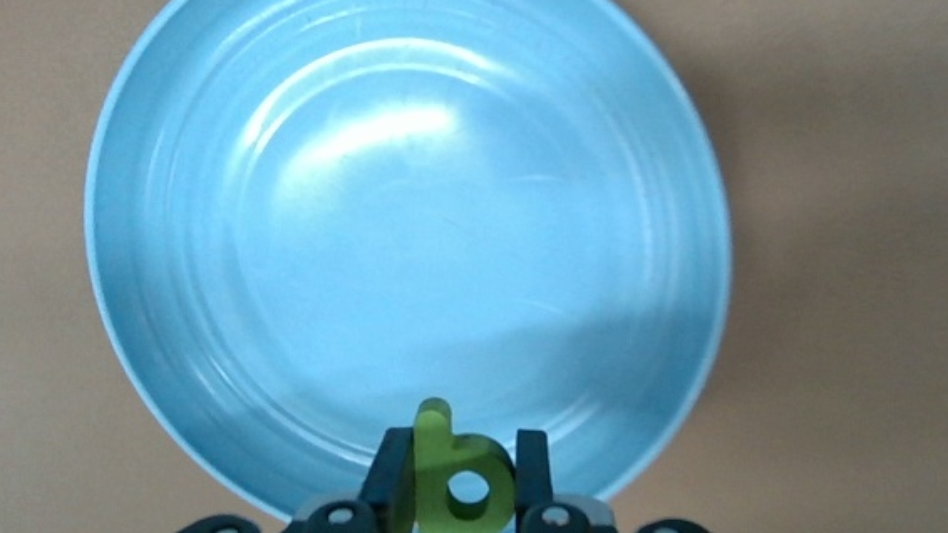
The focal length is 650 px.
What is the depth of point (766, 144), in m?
0.200
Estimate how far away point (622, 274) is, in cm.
20.8
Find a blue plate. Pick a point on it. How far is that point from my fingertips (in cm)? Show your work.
Where the fingertips would meet: at (463, 490), depth: about 16.4 cm
Blue plate: at (401, 170), depth: about 21.0 cm
Ahead = object depth - fingertip depth = 21.0 - 16.4 = 4.6 cm
Right of the fingertips: about -2.3 cm
Down from the fingertips: about -8.7 cm
Total distance = sqrt(ahead^2 + right^2 + down^2) = sqrt(4.6^2 + (-2.3)^2 + (-8.7)^2) = 10.1 cm
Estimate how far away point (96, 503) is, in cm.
26.2
